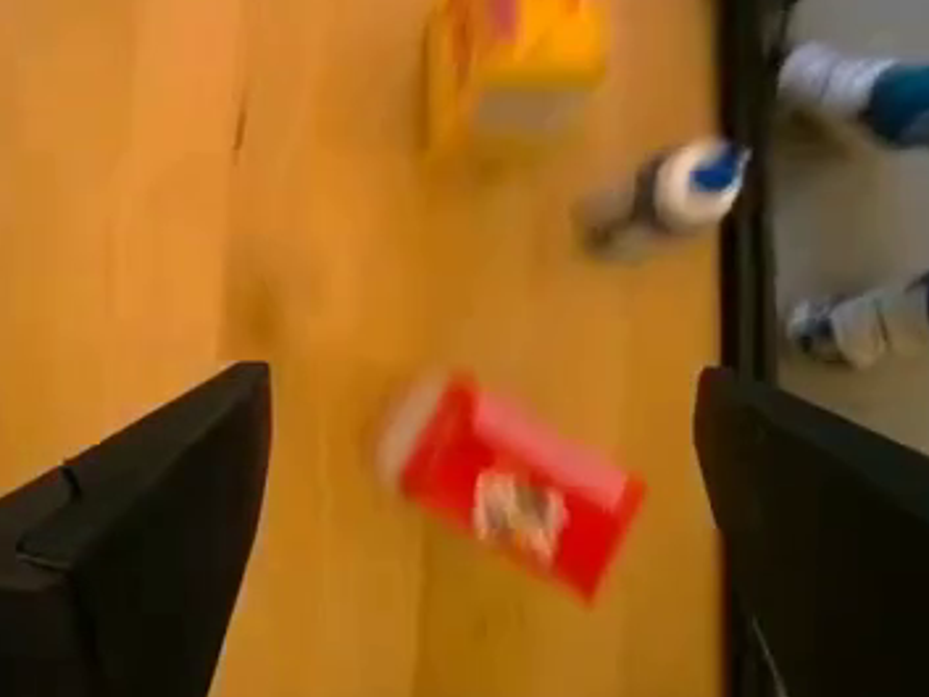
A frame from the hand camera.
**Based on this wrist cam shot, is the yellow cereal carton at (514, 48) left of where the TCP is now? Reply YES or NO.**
NO

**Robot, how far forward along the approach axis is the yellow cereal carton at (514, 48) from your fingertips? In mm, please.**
189 mm

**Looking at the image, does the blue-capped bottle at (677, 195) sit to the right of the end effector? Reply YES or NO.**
YES

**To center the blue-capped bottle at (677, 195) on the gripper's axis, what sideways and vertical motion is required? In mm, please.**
91 mm right, 33 mm down

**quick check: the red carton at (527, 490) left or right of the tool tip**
right

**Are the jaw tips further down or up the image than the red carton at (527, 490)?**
up

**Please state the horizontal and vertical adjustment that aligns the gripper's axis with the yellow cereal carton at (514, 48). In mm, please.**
26 mm right, 23 mm up

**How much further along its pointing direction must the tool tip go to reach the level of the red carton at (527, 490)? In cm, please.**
12.5 cm

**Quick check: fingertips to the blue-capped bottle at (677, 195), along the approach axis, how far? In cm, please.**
20.8 cm

